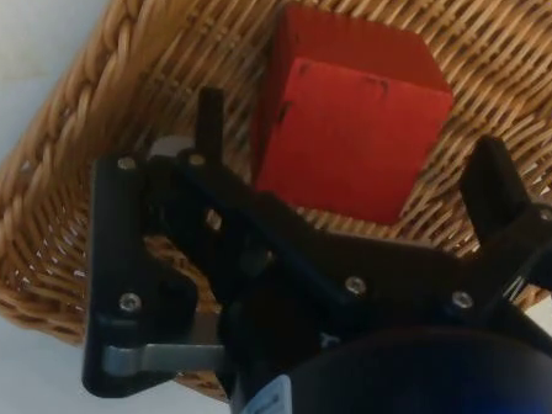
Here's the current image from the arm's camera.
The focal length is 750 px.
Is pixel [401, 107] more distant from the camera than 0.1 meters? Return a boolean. true
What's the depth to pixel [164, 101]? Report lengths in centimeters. 27.6
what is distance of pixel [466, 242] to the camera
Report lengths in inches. 11.8
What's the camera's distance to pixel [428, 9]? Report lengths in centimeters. 26.2
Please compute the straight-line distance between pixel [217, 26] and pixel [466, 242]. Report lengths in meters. 0.128
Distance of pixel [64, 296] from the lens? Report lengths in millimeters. 275
